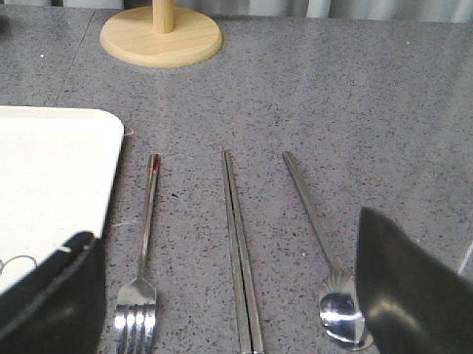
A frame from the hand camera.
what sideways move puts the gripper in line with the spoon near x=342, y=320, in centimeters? right 7.0
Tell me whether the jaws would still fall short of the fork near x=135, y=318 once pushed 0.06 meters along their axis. yep
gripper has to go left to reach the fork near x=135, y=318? yep
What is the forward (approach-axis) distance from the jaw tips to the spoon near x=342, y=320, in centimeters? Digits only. 14.5
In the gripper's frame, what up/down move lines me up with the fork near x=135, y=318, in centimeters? down 13.8
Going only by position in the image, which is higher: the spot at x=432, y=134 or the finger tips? the spot at x=432, y=134
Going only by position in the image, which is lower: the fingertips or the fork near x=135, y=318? the fork near x=135, y=318
